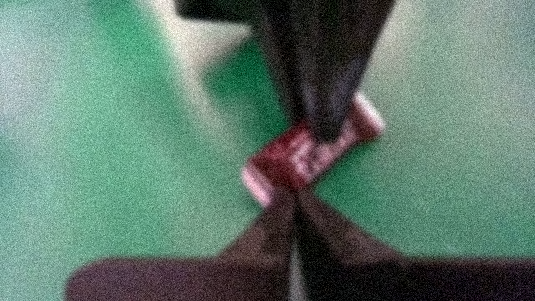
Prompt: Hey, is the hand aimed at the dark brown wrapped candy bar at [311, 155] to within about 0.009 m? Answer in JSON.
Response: {"result": false}

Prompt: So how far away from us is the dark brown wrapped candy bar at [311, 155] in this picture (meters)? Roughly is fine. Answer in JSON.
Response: {"result_m": 0.10}

